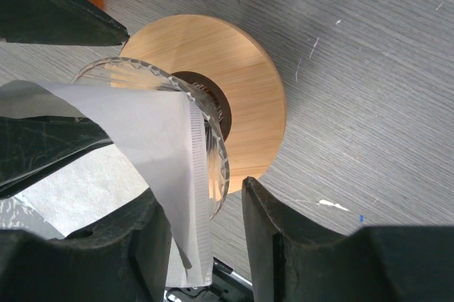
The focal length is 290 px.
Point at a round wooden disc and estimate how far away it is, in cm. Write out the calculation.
Position in the image: (189, 43)
Edge pixels: (165, 18), (275, 156)
Size in pixels = √((275 − 165)² + (156 − 18)²) = 176 px
Real size ≈ 10.4 cm
Distance from the camera = focal length × real size / size in pixels = 290 × 10.4 / 176 = 17.1 cm
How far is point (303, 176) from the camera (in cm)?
27.9
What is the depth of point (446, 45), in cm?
20.2
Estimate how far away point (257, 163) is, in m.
0.181
